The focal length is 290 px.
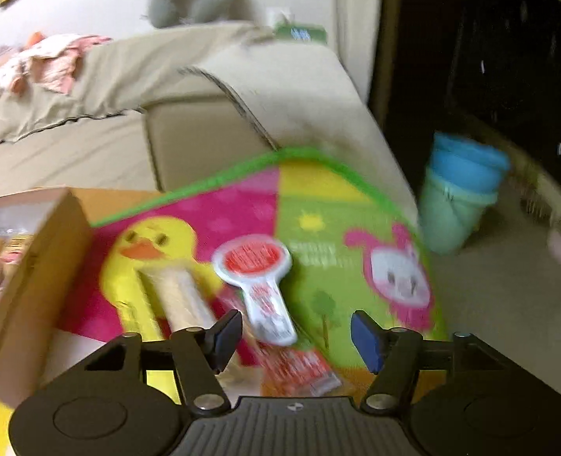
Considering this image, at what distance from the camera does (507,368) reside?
0.175 feet

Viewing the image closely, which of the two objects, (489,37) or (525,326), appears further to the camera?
(489,37)

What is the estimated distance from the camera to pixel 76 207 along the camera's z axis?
0.227 meters

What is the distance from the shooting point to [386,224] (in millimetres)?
300

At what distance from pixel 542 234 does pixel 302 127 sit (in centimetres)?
173.7

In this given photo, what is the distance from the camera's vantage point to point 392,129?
0.642 m

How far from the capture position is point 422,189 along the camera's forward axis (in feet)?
3.162

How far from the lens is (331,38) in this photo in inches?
22.95

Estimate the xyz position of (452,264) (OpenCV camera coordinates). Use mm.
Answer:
(671, 133, 997)

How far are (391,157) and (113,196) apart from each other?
0.338 m

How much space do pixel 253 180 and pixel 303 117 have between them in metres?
0.088

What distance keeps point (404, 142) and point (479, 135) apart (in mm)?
2090

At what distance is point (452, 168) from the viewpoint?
811mm

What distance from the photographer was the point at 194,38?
725 millimetres

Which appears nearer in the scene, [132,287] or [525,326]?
[132,287]

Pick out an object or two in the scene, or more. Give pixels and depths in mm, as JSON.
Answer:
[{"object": "red packet", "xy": [299, 368], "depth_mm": 162}, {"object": "beige wrapped stick snack", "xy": [180, 296], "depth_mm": 191}, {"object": "colourful mat", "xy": [331, 202], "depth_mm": 317}]

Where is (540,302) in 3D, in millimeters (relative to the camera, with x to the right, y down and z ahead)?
(1082, 290, 829)
